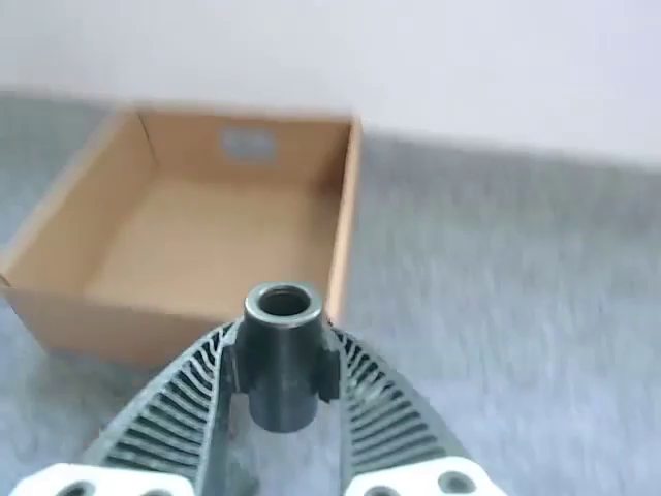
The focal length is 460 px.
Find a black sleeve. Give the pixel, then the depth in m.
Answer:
[279, 351], 0.104 m

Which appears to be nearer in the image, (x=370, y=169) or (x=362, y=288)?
(x=362, y=288)

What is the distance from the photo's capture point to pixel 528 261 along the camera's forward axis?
1.121ft

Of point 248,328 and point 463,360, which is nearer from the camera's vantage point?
point 248,328

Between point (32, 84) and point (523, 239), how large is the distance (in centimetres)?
55.5

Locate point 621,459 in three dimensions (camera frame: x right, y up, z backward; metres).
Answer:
(0.152, -0.113, -0.248)

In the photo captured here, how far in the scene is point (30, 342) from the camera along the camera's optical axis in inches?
11.94

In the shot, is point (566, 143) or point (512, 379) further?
point (566, 143)

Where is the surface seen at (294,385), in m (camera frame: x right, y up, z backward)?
(-0.010, -0.033, -0.111)

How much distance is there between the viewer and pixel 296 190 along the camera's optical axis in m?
0.394

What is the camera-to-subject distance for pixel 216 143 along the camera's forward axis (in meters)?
0.387

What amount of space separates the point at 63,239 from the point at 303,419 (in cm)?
24.5

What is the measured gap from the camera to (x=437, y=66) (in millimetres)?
405

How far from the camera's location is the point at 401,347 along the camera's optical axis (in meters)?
0.291

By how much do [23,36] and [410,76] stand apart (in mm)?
413

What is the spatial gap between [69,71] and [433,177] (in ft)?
1.347

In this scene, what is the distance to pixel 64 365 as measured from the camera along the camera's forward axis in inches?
11.50

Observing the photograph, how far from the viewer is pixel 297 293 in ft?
0.365
